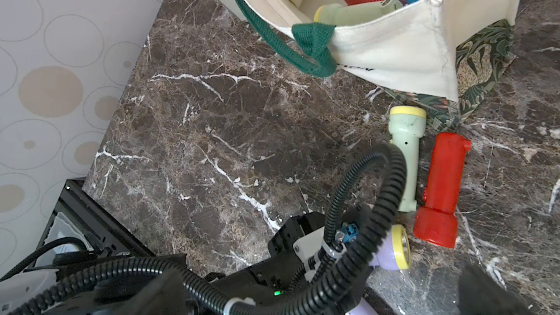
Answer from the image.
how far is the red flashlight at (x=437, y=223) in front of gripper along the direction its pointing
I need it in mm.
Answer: 168
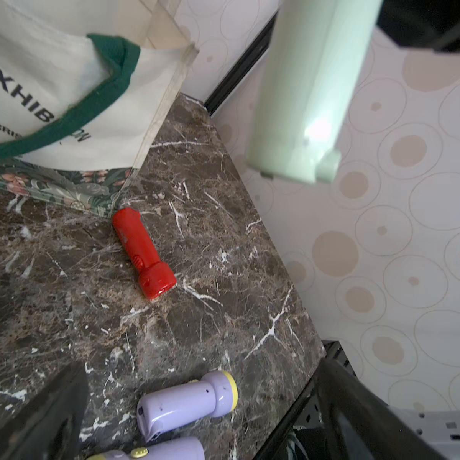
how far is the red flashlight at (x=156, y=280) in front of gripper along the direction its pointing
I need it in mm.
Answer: 203
